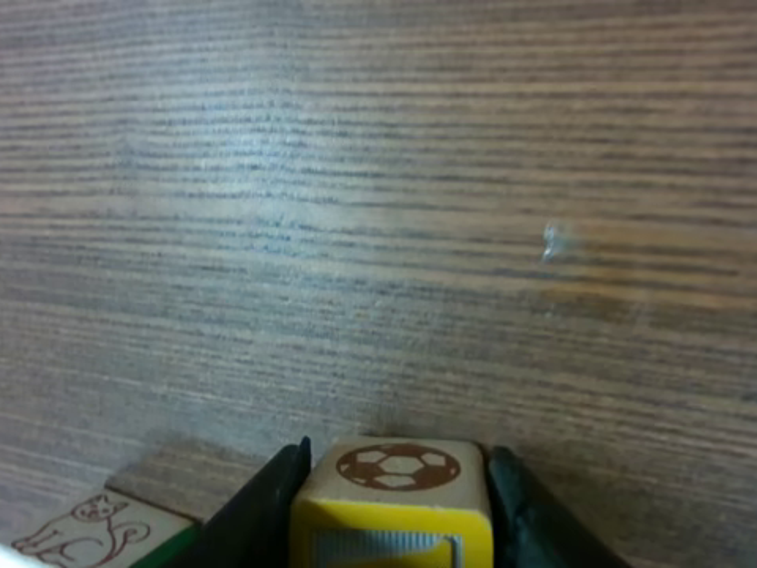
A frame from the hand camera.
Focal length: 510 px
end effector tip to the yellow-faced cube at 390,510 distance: 2.0 cm
